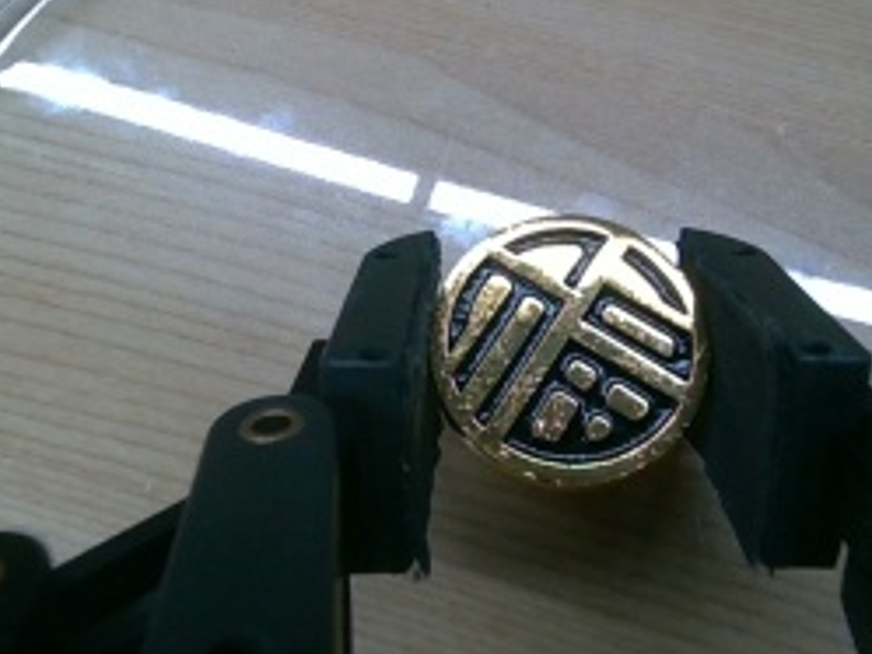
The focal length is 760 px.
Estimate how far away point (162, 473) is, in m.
0.113
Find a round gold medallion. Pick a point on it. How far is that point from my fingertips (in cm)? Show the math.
Where the fingertips would meet: pixel (552, 296), depth ≈ 11.2 cm
Round gold medallion: pixel (569, 347), depth ≈ 8.7 cm
Ahead = object depth - fingertip depth = 8.7 - 11.2 = -2.5 cm
Right of the fingertips ≈ 0.0 cm
Down from the fingertips ≈ 0.4 cm
Straight-line distance = √(ahead² + right² + down²) = √((-2.5)² + 0.0² + 0.4²) = 2.5 cm
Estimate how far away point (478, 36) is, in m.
0.142
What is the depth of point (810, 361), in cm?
7.0
